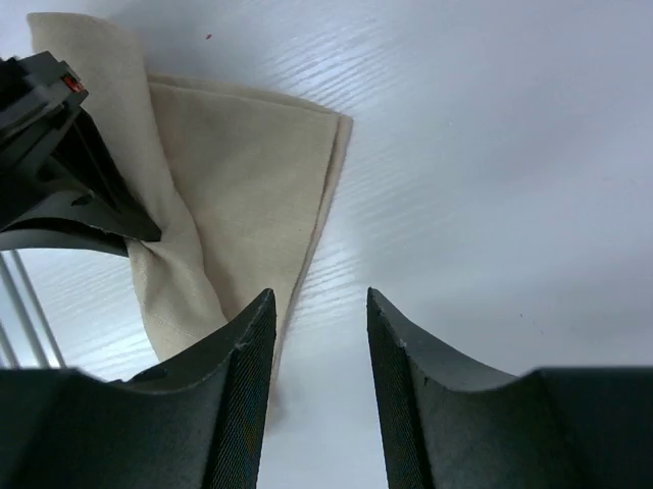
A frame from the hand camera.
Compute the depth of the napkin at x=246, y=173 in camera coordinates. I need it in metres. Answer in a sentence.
The distance from the camera to the napkin at x=246, y=173 is 0.239m.
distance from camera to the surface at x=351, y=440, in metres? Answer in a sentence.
The distance between the lens and the surface at x=351, y=440 is 0.252m.
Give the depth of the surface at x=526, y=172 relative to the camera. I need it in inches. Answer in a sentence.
Relative to the camera, the surface at x=526, y=172 sits at a depth of 7.9in.
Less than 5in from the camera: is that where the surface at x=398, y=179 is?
No
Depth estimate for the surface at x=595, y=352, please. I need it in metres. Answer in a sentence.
Measured from the camera, the surface at x=595, y=352 is 0.207m away.
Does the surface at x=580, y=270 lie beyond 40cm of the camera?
No
